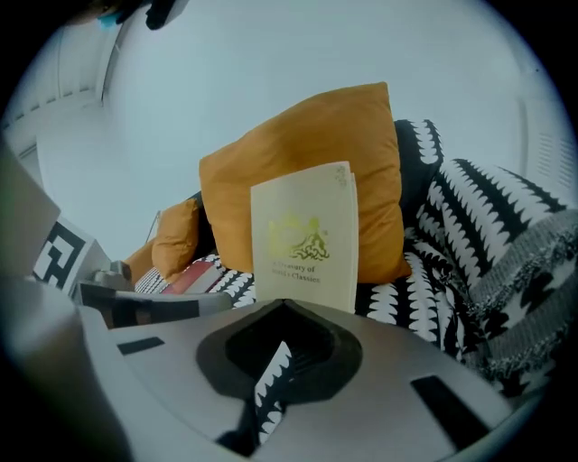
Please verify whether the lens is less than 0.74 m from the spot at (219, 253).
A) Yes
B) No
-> A
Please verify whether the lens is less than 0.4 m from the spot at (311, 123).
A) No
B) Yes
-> B
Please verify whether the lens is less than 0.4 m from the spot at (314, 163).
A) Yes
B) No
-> A
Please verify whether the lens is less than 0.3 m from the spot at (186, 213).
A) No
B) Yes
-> A
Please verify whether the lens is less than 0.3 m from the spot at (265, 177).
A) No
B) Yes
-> B
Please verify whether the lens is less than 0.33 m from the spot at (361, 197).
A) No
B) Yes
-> B
